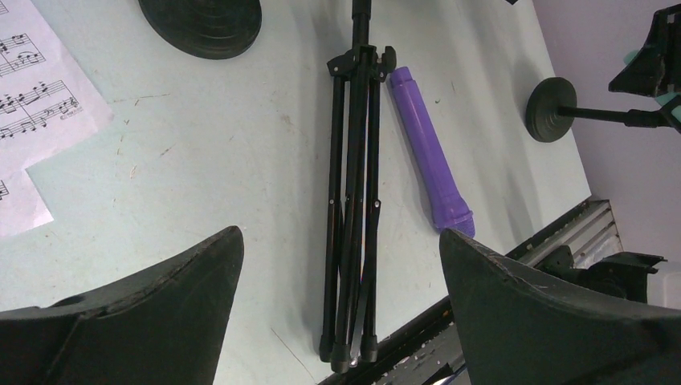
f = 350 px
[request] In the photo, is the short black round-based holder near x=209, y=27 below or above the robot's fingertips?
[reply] above
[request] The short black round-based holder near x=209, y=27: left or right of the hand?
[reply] left
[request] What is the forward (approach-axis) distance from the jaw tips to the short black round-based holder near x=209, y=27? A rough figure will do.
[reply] ~24 centimeters
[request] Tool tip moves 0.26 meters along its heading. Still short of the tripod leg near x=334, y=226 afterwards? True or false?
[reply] false
